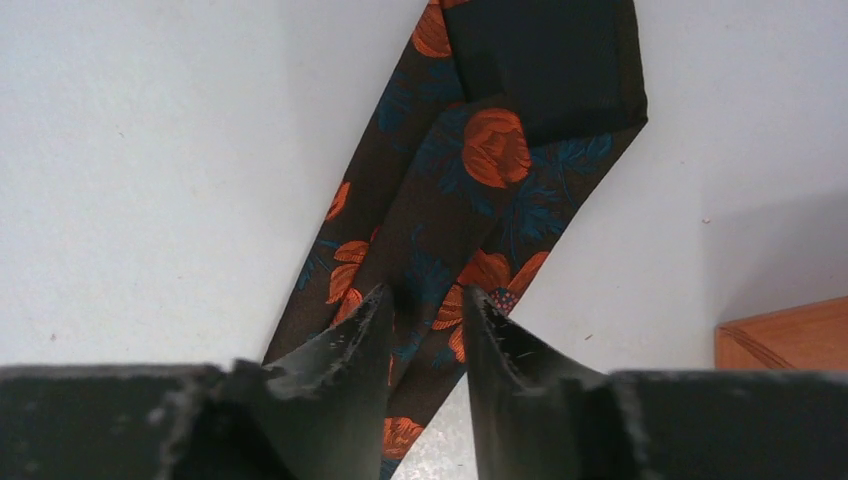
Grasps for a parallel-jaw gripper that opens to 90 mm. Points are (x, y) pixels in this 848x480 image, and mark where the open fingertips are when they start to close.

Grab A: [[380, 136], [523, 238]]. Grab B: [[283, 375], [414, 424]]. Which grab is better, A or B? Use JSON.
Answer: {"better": "A", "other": "misses"}

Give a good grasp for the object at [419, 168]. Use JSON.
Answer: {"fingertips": [[349, 147], [537, 257]]}

